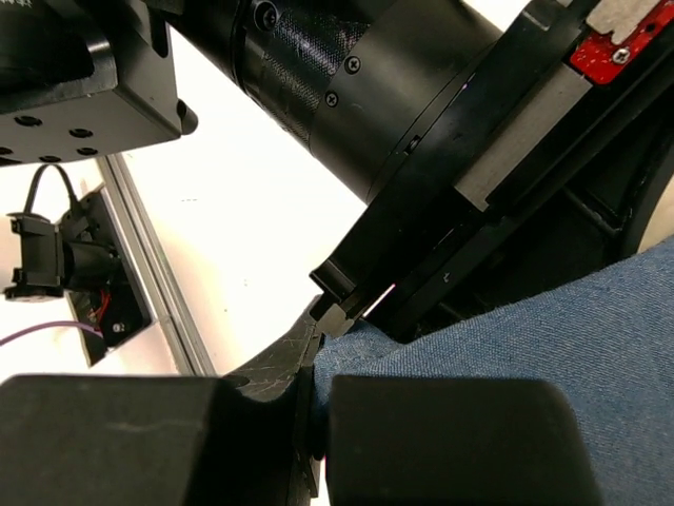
> Depth estimate for the surface at (511, 183), please.
[A] 18.7 centimetres [B] 9.3 centimetres
B
> what depth is the surface at (306, 292) at
[A] 43.5 centimetres [B] 22.6 centimetres
A
> camera to the surface at (328, 187) distance pls
[A] 190.4 centimetres [B] 91.1 centimetres [C] 43.5 centimetres
C
